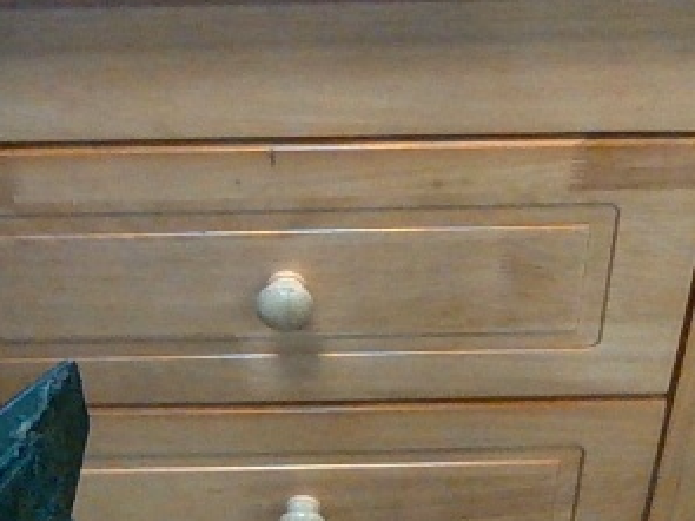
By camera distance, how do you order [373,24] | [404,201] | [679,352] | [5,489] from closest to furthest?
[5,489], [373,24], [404,201], [679,352]

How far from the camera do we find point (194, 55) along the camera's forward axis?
355 millimetres

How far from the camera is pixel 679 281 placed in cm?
42.6

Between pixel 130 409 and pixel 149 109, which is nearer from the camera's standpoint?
pixel 149 109

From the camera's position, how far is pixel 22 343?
447mm

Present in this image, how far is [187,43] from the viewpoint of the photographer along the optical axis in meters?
0.352

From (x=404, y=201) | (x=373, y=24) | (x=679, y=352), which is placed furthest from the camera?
(x=679, y=352)

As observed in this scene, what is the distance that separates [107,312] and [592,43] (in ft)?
0.800

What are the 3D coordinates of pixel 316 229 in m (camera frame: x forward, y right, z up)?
(0.407, -0.013, 0.014)

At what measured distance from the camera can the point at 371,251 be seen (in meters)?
0.413

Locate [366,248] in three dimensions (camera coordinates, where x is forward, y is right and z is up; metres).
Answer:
(0.412, 0.008, 0.006)

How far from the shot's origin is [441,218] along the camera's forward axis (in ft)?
1.322

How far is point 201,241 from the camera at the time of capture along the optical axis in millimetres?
410

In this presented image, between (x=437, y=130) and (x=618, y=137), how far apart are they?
0.076 metres

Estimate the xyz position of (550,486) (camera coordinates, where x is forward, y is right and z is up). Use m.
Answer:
(0.512, 0.109, -0.120)

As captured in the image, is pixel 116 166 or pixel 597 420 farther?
pixel 597 420

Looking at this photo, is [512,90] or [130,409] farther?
[130,409]

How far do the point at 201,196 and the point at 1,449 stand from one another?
1.039ft

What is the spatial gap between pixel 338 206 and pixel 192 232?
0.065 meters

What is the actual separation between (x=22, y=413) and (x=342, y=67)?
28.5 centimetres

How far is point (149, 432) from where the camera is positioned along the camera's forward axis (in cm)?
48.3

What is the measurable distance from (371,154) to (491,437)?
0.587 ft

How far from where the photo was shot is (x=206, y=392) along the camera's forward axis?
46.5cm
